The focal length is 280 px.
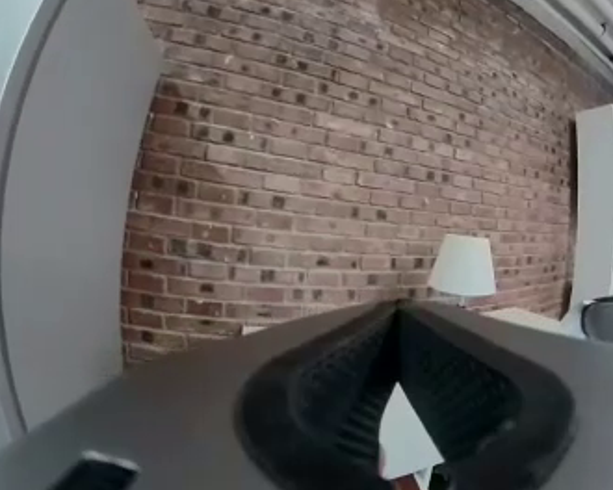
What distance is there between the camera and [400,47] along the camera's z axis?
0.854 metres

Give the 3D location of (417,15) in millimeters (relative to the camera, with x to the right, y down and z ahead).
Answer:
(410, -941, 838)

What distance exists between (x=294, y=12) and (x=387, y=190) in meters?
0.717

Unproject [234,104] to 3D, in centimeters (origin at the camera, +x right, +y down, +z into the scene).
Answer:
(-23.6, -40.8, 80.0)

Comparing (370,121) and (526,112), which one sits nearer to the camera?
(370,121)

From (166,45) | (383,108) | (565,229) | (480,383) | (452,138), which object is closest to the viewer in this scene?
(480,383)

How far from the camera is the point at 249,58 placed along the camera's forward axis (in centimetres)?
77.8

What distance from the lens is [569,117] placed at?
1113mm

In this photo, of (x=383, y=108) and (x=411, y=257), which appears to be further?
(x=411, y=257)

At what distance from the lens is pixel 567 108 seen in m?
1.102

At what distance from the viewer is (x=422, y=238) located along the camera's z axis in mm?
1004

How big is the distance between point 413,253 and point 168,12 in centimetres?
118.5

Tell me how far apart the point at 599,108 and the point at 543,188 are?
639 millimetres

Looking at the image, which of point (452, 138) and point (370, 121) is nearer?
point (370, 121)

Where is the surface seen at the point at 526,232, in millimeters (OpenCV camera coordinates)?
(1079, -4, 1134)

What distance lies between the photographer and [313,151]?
871mm

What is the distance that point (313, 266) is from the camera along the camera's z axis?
3.062ft

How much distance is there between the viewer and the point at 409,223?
98.4 centimetres

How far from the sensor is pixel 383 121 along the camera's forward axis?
2.939ft

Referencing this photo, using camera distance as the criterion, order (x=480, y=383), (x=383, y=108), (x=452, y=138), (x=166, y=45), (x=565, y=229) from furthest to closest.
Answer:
1. (x=565, y=229)
2. (x=452, y=138)
3. (x=383, y=108)
4. (x=166, y=45)
5. (x=480, y=383)

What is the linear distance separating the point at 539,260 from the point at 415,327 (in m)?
1.598

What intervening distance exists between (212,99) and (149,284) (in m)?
0.571

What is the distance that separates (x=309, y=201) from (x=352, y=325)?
0.814 meters
